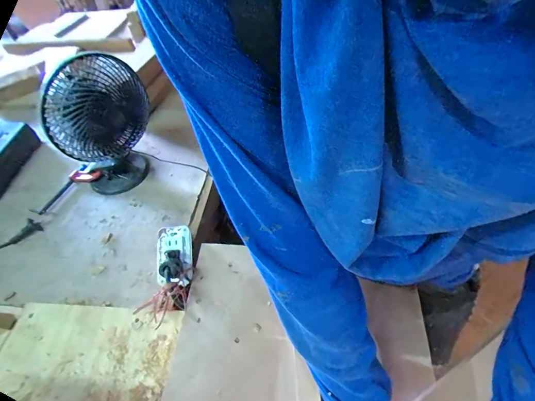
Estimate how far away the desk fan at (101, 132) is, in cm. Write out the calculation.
Endpoints: (96, 51), (96, 192)
Physical span ≈ 31.4 cm
Apparent span = 192 - 51 = 141 px
Focal length ≈ 300 px
Depth = focal length × physical span / apparent span = 300 × 31.4 / 141 = 66.8 cm
